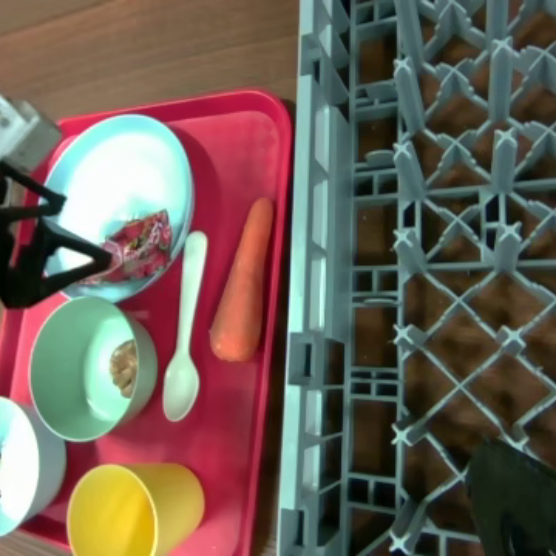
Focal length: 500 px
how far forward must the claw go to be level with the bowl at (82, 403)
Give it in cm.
Still 28.9 centimetres.
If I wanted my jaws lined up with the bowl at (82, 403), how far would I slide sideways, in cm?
For the bowl at (82, 403): 13.4 centimetres left.
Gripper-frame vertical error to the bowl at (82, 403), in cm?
Move the gripper 21.9 centimetres down.
